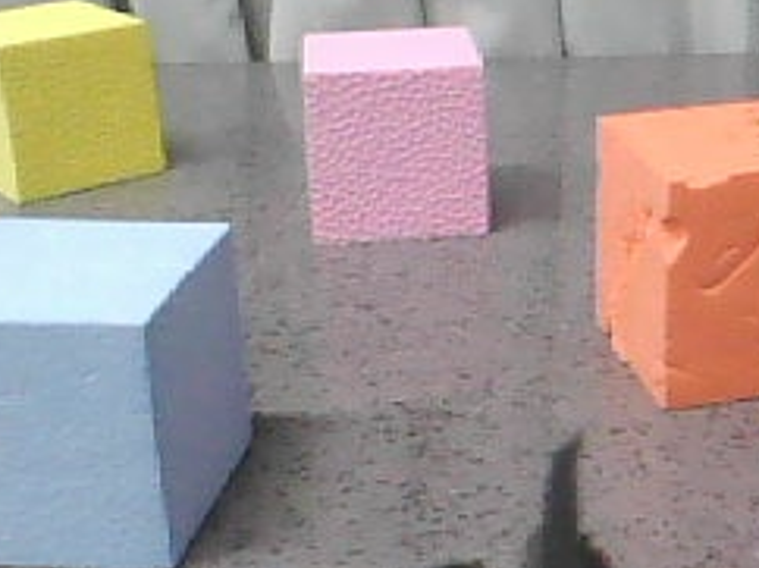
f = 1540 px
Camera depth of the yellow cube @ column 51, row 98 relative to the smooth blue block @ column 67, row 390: farther.
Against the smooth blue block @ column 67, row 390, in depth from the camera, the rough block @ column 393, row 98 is farther.
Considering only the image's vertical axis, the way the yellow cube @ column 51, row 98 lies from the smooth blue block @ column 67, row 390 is up.
